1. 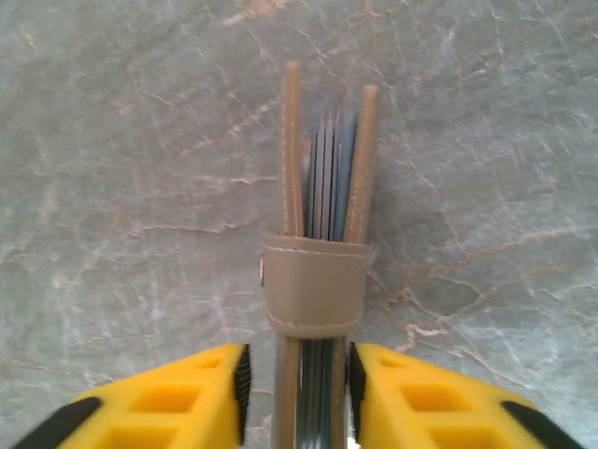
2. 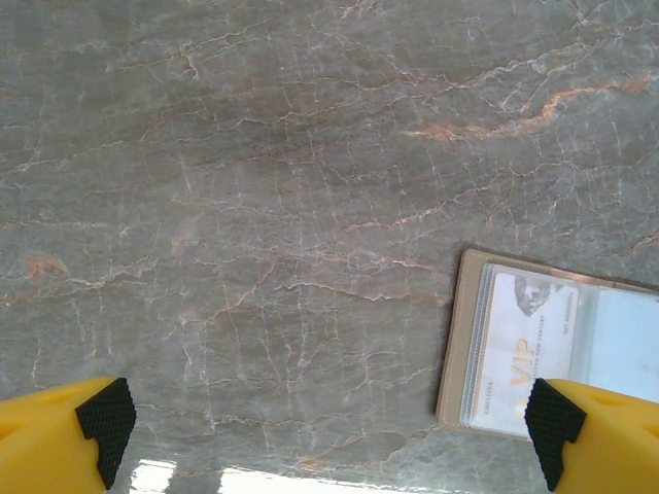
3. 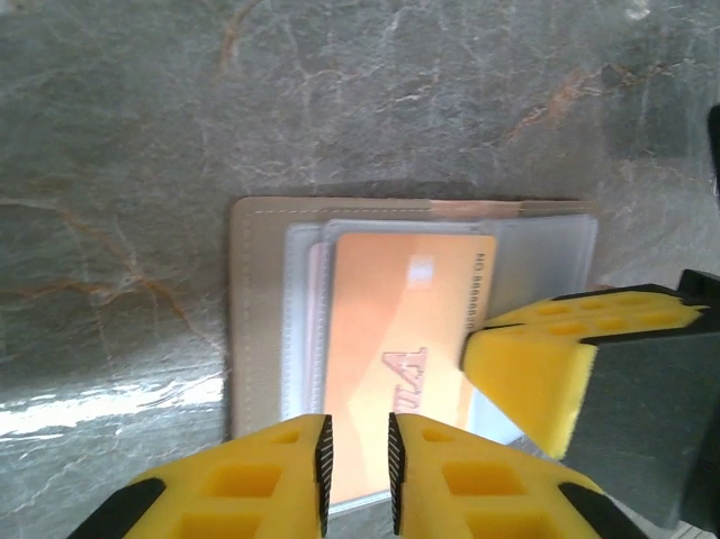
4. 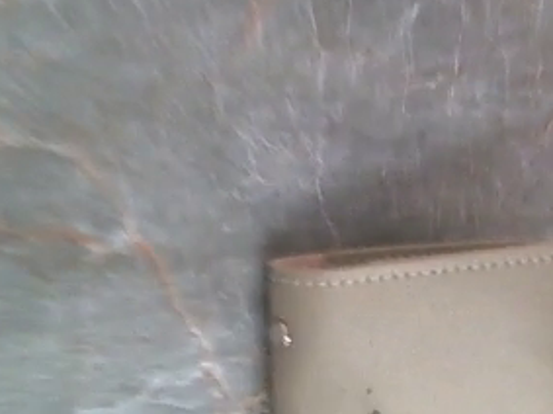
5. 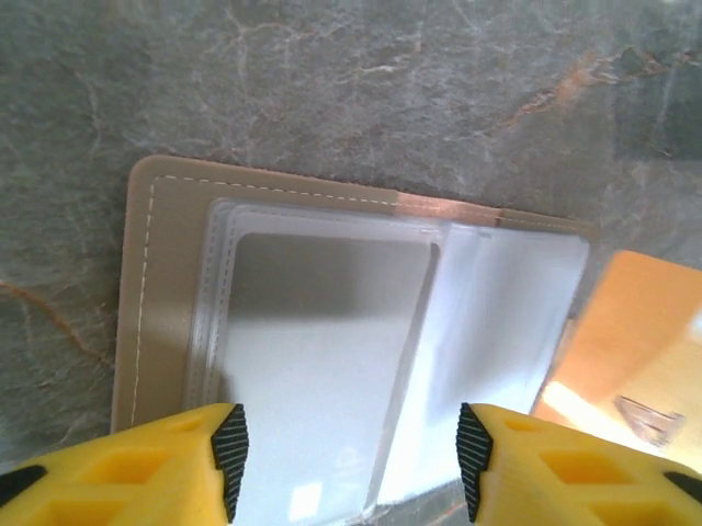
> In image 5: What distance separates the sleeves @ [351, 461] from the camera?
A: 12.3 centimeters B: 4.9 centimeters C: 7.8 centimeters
A
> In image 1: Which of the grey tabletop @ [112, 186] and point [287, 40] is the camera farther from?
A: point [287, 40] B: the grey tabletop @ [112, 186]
B
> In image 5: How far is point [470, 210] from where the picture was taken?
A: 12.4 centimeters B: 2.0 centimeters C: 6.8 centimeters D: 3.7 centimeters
A
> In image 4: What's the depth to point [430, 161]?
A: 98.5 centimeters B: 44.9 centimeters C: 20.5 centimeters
C
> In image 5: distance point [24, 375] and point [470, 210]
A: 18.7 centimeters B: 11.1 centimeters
B
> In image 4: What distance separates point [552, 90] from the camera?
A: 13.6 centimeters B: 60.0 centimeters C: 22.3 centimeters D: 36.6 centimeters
C
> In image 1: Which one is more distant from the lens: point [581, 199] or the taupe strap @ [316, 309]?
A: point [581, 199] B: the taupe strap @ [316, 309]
A
